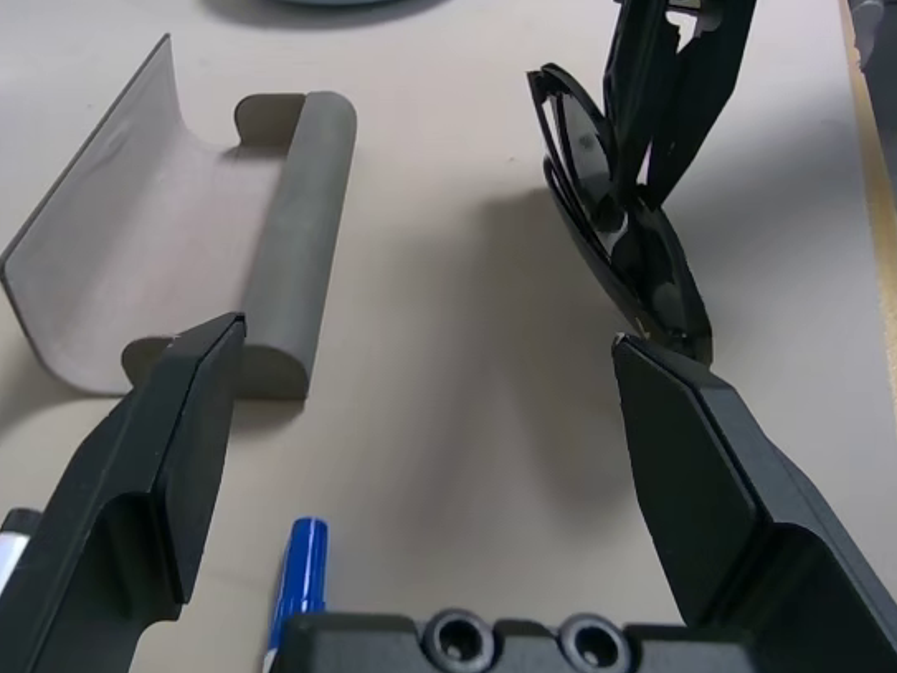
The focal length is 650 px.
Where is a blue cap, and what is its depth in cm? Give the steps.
Location: (301, 592)
Opposite edges: (281, 581), (325, 589)
Apparent size = sqrt((325 - 281)^2 + (589 - 581)^2) = 45 px
True size ≈ 1.1 cm
Depth = focal length * true size / apparent size = 650 * 1.1 / 45 = 15.9 cm
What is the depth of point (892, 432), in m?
0.189
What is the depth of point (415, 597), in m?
0.165
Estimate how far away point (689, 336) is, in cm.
18.4
